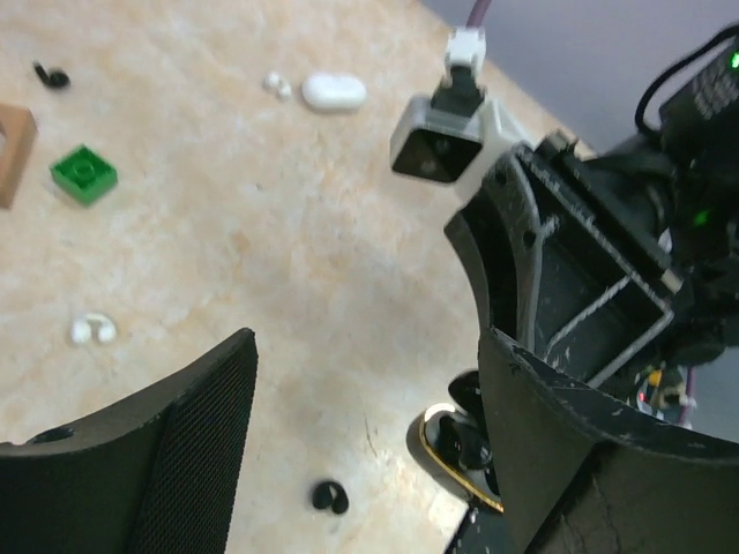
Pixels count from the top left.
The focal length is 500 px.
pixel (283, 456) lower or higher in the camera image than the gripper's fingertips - lower
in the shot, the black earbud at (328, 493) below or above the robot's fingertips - below
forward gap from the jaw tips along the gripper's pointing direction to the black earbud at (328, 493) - 2.7 centimeters
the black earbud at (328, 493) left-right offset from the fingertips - left by 2.8 centimeters
